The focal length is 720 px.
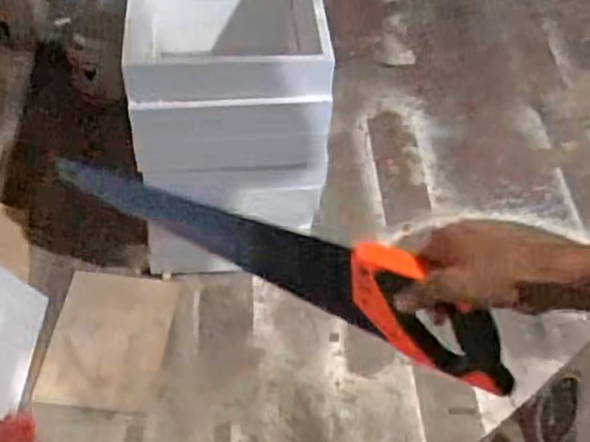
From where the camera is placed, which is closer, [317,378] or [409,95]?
[317,378]

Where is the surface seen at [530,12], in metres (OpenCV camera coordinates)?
(0.783, -0.697, 2.421)

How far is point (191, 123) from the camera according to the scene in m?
1.331

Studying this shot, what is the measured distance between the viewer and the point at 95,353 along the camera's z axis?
5.055 ft

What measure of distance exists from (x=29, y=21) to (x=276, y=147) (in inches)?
56.01

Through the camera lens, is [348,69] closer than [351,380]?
No

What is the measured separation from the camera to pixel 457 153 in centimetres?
200.0

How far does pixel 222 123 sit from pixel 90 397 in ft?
2.181

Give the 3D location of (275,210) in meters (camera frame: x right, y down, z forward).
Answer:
(-0.043, -0.022, 1.546)

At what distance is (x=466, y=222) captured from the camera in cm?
193.8

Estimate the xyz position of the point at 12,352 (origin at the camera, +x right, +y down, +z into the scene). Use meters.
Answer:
(-0.639, 0.297, 1.595)

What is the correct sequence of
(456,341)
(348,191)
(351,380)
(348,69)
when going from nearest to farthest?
(456,341) < (351,380) < (348,191) < (348,69)

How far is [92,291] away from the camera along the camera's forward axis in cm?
160.4

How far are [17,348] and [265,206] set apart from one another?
655 mm

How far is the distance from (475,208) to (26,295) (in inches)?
45.35

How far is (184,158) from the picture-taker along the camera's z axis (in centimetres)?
140.2

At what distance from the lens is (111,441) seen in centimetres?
142.8

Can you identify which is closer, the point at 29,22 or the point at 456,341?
the point at 456,341

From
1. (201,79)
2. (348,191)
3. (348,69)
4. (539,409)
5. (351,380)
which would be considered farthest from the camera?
(348,69)

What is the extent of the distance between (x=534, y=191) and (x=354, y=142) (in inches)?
19.95

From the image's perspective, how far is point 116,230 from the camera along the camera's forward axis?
225.2 cm

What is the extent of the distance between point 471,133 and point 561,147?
0.282 meters

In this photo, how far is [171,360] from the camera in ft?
5.218
